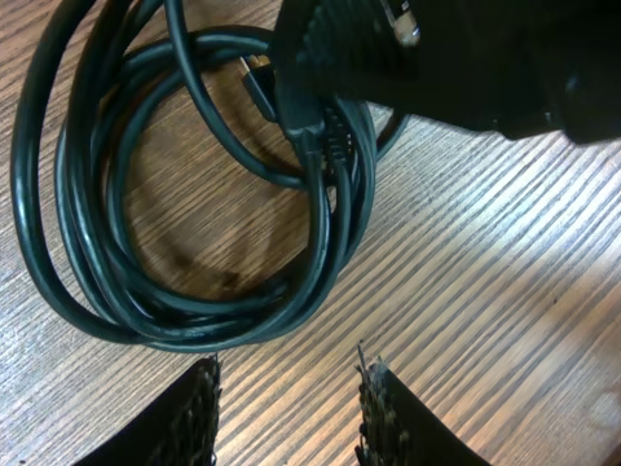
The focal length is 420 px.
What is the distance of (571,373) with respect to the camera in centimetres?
24.2

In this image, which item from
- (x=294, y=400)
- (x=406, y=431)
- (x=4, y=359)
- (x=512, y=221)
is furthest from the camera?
(x=512, y=221)

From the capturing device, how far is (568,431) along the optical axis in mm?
246

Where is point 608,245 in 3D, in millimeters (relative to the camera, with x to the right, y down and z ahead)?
(170, 7, 243)

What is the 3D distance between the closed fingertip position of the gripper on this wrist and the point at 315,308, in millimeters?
69

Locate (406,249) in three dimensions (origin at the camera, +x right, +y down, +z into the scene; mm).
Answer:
(44, 7, 193)

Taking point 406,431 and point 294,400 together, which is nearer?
point 406,431

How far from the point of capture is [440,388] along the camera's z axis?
0.682 ft

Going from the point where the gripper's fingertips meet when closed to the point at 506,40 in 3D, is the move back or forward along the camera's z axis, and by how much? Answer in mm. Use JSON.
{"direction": "back", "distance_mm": 30}

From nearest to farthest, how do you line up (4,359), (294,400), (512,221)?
1. (4,359)
2. (294,400)
3. (512,221)

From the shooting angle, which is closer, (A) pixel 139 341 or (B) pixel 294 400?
(A) pixel 139 341

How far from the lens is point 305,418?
18.3 centimetres

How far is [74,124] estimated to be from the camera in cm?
12.9

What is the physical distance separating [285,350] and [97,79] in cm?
12.2

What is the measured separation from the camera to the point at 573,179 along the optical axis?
0.23 metres

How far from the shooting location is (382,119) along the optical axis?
0.18 m

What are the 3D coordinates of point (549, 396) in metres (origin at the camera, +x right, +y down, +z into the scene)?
(0.134, 0.092, 0.237)

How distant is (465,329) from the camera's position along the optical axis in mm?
210

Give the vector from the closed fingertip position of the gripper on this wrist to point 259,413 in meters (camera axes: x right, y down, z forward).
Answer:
(-0.018, 0.042, 0.080)

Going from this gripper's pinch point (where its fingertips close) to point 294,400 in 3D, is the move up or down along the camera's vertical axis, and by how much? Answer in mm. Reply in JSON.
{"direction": "down", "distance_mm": 38}

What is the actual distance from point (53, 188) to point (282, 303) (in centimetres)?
9.0

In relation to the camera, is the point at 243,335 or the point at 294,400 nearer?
the point at 243,335

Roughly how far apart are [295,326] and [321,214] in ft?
0.15

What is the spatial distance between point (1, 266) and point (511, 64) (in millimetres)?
156

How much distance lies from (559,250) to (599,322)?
0.187 feet

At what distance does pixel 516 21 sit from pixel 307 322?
0.14 metres

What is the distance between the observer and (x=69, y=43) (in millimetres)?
137
